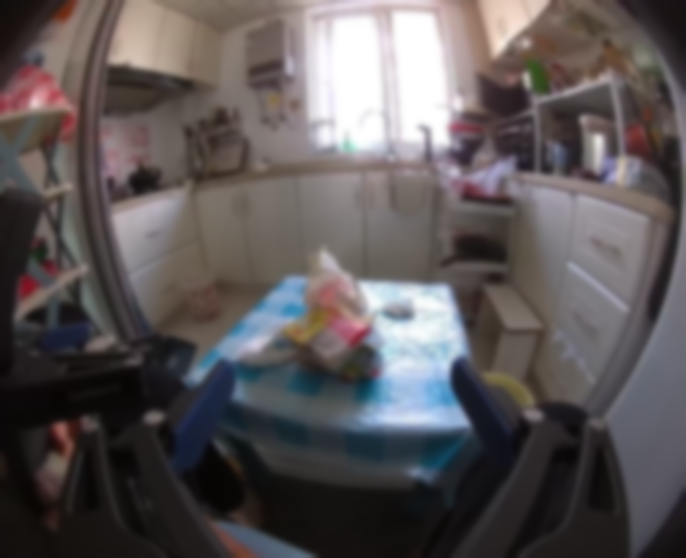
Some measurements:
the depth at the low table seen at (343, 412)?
34.6 centimetres
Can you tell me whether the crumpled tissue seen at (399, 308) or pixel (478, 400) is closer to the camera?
Pixel (478, 400)
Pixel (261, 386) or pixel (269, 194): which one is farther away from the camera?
Pixel (269, 194)
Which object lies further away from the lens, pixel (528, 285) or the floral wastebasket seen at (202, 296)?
The floral wastebasket seen at (202, 296)
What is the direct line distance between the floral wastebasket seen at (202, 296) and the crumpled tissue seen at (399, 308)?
115.4 centimetres
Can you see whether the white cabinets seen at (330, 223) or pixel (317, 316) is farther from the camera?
The white cabinets seen at (330, 223)
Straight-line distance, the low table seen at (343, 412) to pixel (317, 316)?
16.7 centimetres
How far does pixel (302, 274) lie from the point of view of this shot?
157.8 centimetres
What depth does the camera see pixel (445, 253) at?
124.7 centimetres
